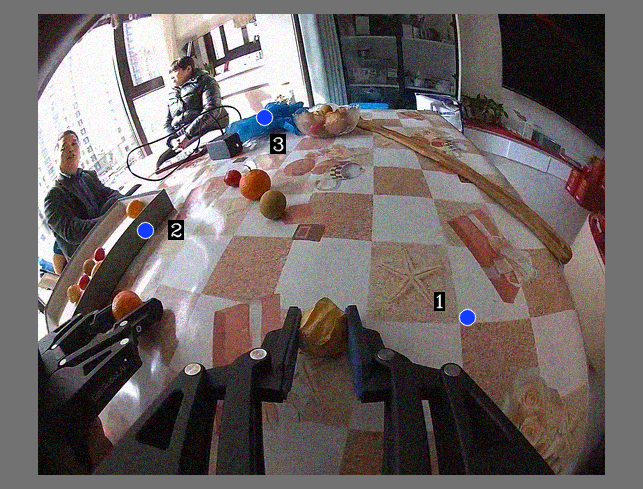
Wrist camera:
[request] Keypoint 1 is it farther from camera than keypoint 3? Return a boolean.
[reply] False
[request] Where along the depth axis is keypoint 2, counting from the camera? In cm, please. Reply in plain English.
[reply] About 21.6cm from the camera.
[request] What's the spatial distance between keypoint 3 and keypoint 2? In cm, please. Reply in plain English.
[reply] Close to 31.4cm.
